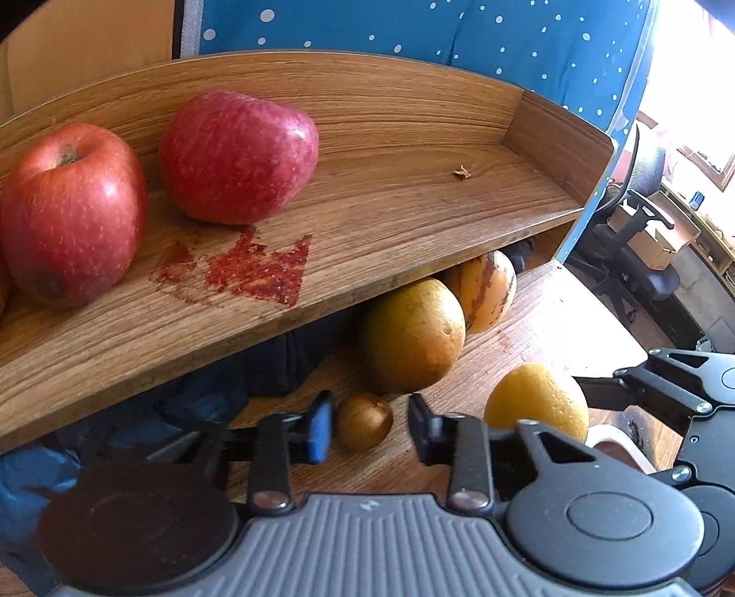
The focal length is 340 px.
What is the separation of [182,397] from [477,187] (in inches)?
8.48

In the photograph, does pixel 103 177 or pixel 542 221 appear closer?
pixel 103 177

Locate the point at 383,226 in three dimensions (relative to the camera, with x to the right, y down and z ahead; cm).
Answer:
(0.6, -4.4, 16.2)

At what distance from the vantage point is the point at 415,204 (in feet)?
0.59

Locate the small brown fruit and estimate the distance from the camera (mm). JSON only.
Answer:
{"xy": [364, 421], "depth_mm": 146}

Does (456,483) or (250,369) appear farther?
(250,369)

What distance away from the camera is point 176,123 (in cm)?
9.9

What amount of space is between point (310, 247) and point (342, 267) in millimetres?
17

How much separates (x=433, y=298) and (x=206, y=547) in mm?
143

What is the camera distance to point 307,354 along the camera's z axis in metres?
0.17

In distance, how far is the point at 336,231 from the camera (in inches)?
5.98

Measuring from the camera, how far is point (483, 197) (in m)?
0.21

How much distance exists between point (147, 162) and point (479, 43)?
10.31 inches

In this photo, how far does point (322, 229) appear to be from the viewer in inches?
5.93

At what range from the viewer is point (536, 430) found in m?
0.09

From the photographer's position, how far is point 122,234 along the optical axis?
0.295 ft

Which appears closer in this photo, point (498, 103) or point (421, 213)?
point (421, 213)

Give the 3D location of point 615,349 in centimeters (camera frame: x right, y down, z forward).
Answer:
(21.6, 2.8, 24.4)
